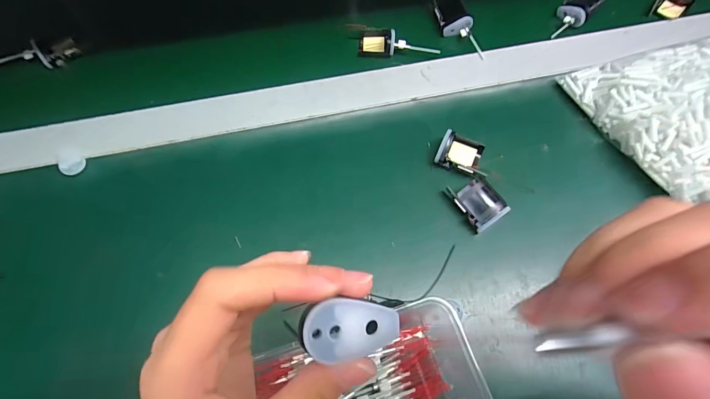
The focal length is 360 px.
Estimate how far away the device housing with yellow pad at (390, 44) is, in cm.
42.7
